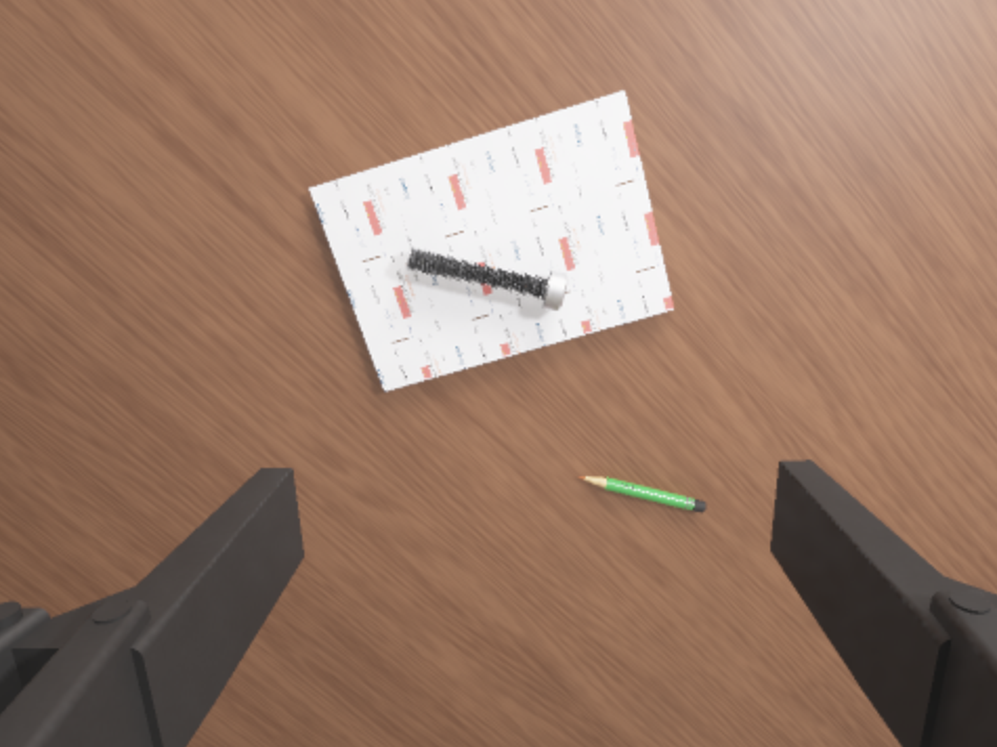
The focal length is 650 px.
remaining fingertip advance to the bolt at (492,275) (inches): 11.2
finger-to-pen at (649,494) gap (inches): 13.9
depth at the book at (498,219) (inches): 16.5
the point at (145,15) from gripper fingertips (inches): 16.5
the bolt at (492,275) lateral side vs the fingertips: left
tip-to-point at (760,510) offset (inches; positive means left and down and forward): (-6.8, 6.6, 12.5)
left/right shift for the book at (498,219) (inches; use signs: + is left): 0.8
